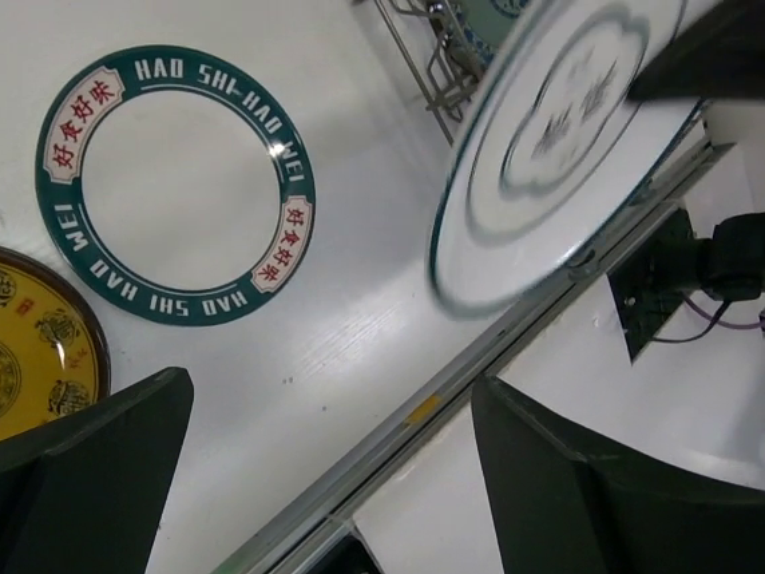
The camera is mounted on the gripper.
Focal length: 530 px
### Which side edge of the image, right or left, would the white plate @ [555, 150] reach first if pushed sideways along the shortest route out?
Right.

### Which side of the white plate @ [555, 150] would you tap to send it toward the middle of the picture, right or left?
Right.

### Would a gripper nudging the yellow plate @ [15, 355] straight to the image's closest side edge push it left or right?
Left.

